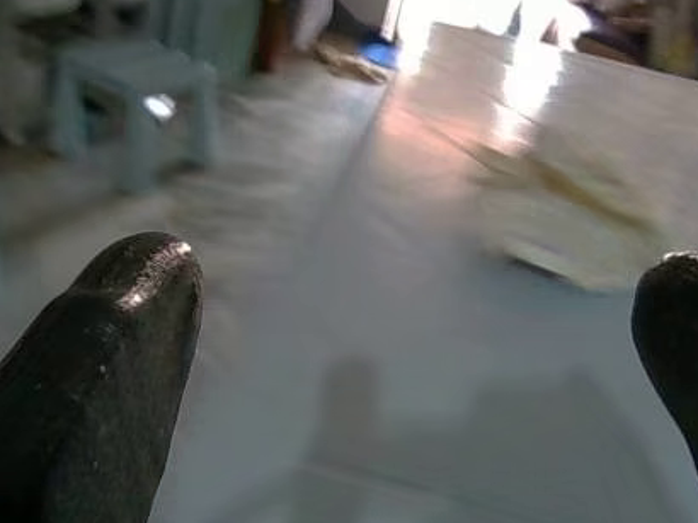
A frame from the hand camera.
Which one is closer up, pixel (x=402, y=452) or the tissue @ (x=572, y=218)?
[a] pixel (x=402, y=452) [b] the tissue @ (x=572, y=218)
a
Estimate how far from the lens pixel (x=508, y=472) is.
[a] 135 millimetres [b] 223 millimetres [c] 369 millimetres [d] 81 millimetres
b
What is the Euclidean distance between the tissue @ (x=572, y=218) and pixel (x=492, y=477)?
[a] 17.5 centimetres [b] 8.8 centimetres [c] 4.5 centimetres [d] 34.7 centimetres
a
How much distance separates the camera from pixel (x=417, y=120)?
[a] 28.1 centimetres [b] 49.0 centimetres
b
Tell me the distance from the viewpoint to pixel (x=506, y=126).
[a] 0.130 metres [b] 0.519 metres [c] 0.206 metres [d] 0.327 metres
b
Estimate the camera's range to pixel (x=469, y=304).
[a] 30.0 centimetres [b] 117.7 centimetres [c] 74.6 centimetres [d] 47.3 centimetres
a
